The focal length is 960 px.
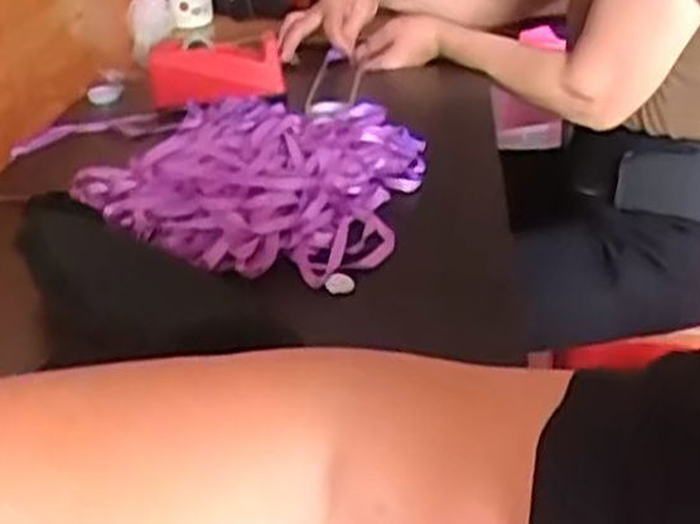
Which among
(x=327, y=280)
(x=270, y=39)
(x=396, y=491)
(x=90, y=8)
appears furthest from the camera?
(x=90, y=8)

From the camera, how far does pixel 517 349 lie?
115.8cm

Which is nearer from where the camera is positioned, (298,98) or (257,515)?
(257,515)

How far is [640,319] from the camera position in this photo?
1152 millimetres

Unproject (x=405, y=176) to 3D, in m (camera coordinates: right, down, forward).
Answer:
(0.048, -0.074, 0.837)

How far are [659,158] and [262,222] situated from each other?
1.783 feet

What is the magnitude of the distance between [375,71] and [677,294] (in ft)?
1.44

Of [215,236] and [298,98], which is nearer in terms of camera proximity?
[215,236]

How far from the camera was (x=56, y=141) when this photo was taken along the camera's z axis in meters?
1.00

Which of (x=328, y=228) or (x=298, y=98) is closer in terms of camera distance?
(x=328, y=228)

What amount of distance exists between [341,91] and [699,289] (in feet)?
1.59

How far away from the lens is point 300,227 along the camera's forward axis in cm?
73.6

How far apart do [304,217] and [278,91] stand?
1.160ft

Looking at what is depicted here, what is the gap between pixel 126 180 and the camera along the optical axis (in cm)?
73.4

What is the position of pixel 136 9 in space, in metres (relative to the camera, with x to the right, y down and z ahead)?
(-0.312, -0.371, 1.388)

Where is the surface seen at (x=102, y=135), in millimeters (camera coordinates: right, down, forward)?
(-262, -135, 1004)

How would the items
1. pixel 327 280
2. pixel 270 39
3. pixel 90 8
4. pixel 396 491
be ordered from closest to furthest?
pixel 396 491 < pixel 327 280 < pixel 270 39 < pixel 90 8

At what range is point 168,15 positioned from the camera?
139.2cm

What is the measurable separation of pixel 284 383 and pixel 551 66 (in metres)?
0.78

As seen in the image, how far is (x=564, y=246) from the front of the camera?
1050 mm

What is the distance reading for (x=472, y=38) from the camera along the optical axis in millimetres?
1063

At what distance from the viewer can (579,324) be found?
1.13 meters

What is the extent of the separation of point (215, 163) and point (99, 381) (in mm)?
432
